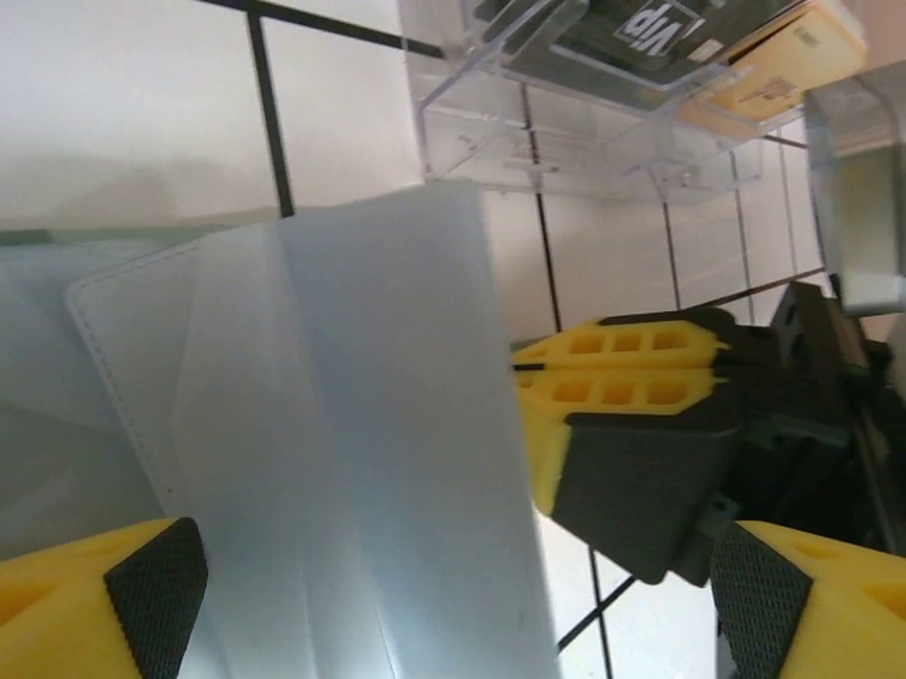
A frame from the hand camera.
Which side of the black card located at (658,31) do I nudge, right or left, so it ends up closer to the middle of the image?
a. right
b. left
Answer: a
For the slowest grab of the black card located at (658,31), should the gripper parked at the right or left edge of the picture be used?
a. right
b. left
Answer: b
